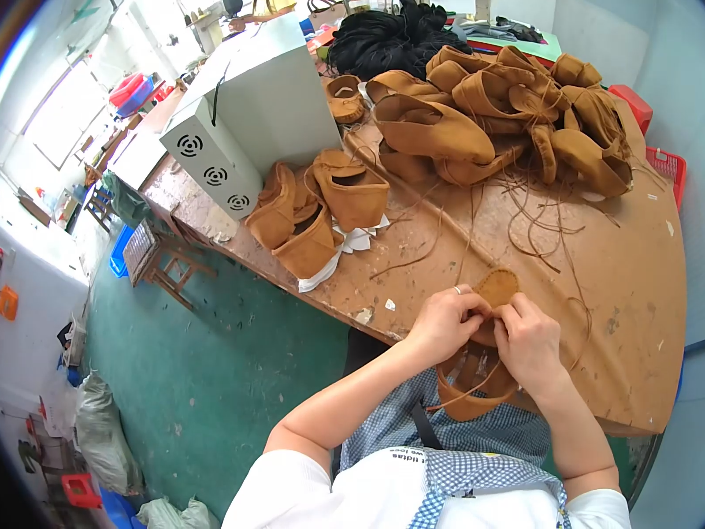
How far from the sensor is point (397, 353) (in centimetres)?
31.3

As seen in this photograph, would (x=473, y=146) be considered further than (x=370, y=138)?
No

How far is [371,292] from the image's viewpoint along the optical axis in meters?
0.446

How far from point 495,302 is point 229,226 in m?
0.577

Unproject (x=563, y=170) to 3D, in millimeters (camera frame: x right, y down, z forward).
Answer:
(432, -199, 409)

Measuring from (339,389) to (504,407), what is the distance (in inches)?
13.00

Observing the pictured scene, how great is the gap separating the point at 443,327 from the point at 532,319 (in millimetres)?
108

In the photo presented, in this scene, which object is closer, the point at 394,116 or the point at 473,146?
the point at 473,146

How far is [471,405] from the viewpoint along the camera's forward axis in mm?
282

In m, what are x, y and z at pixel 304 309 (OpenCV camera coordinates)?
(-0.216, 0.203, 1.198)

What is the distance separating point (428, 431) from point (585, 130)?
723 millimetres

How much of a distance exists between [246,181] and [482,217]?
0.471 meters

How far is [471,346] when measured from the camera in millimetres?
368

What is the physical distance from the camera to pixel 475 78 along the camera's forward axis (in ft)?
1.202

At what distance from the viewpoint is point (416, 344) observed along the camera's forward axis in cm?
30.4

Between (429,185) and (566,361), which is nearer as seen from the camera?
(566,361)

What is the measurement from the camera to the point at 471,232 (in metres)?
0.438

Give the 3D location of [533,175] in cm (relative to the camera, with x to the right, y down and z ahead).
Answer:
(36.5, -18.5, 44.0)

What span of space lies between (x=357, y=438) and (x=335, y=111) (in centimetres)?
72.2

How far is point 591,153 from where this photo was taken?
330 millimetres

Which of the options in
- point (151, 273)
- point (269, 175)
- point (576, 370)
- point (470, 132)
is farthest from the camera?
point (151, 273)

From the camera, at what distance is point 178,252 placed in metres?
1.348

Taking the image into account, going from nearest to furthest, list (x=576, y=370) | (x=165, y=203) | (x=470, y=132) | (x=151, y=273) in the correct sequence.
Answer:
(x=576, y=370), (x=470, y=132), (x=165, y=203), (x=151, y=273)
